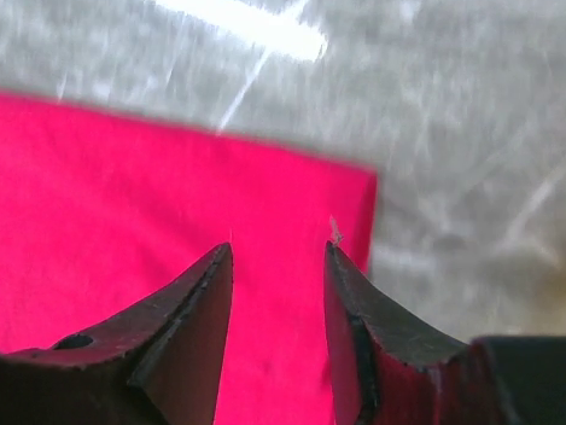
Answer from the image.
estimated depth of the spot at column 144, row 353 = 2.8 inches
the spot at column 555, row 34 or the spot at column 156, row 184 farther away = the spot at column 156, row 184
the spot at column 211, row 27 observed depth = 7.5 inches
